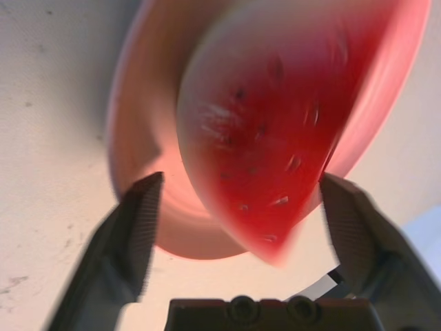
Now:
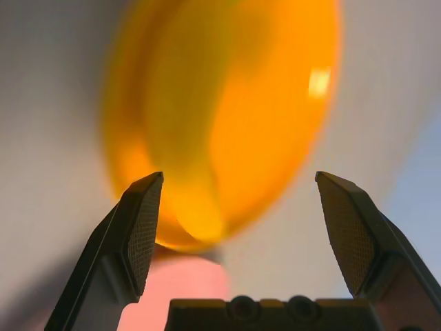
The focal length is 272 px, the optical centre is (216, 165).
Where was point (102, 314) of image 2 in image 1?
on the gripper
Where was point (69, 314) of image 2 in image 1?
on the gripper
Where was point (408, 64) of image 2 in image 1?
out of view
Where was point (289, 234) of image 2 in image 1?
out of view
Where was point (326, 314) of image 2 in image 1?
on the gripper
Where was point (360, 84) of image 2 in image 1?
out of view
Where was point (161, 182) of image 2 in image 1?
on the gripper
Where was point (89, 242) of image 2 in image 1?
on the gripper
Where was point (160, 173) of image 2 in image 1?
on the gripper
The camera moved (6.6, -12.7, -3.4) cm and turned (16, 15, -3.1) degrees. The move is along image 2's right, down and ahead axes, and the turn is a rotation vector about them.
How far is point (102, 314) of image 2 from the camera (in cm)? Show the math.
In image 1: it moves with the camera, so can't triangulate
Depth by eye ≈ 7.5 cm
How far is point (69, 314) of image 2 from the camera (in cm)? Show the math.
In image 1: it moves with the camera, so can't triangulate
Depth by eye ≈ 6.2 cm
